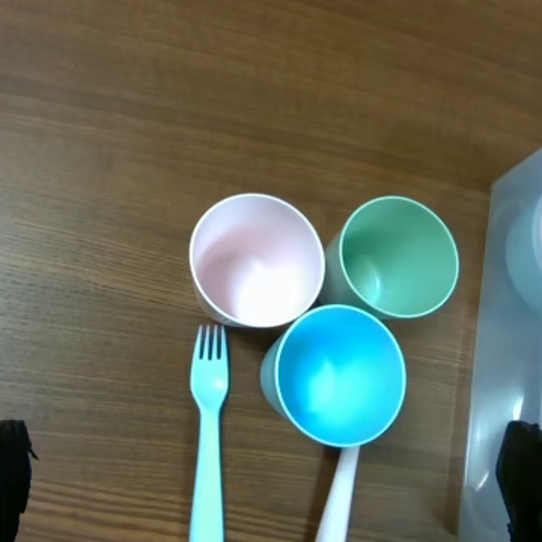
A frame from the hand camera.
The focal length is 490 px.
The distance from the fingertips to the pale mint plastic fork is 24.0 cm.
